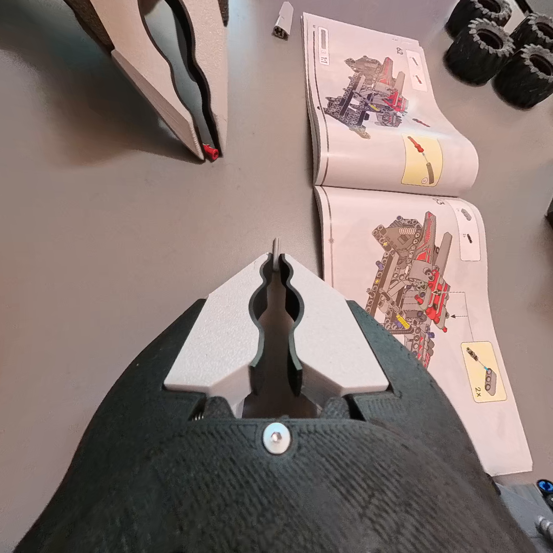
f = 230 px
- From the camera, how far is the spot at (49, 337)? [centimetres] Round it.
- About 12 cm
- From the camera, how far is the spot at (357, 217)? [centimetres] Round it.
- About 16 cm
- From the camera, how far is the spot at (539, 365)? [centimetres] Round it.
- About 17 cm
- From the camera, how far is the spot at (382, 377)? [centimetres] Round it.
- About 7 cm
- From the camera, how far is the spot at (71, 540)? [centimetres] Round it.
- About 4 cm
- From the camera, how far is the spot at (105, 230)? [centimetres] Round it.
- About 14 cm
